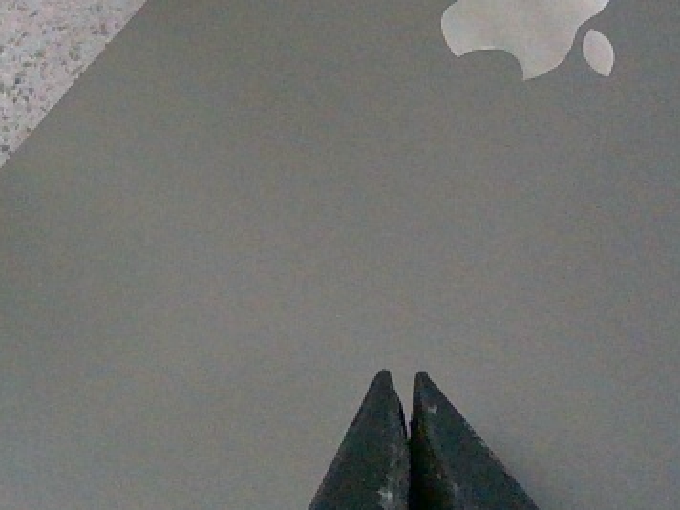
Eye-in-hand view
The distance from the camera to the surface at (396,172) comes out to 180 millimeters.
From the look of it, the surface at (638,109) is 171 millimeters from the camera.
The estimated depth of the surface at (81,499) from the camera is 179 millimeters.
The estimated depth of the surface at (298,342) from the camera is 174 millimeters.
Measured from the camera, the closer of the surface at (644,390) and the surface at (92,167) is the surface at (644,390).
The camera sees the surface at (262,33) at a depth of 201 millimeters.
